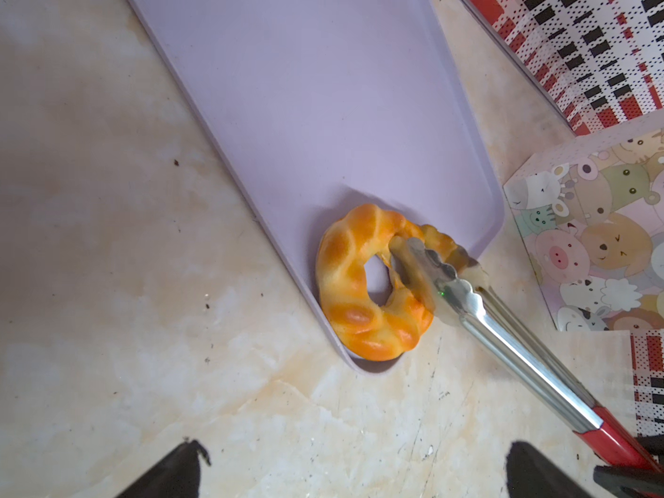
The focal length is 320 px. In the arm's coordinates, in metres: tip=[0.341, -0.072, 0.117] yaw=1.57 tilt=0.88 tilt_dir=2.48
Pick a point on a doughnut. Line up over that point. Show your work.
Doughnut: pixel (376, 331)
Spot straight below the gripper: (235, 407)
Gap right in the image: about 0.079 m
Gap up in the image: about 0.041 m
Image right, in the arm's axes = (cos(yaw), sin(yaw)) = (cos(1.57), sin(1.57)) = (0.001, 1.000)
Image up, in the arm's axes = (-sin(yaw), cos(yaw)) = (-1.000, 0.001)
Move = gap right * image right + gap up * image up = 0.079 * (0.001, 1.000) + 0.041 * (-1.000, 0.001) = (-0.041, 0.079) m
Goal = tip + move = (0.341, -0.072) + (-0.041, 0.079) = (0.300, 0.007) m
Distance to move = sqrt((-0.041)^2 + 0.079^2) = 0.089 m
Lined up before the move (within 0.02 m)? 0.089 >= 0.02, so no
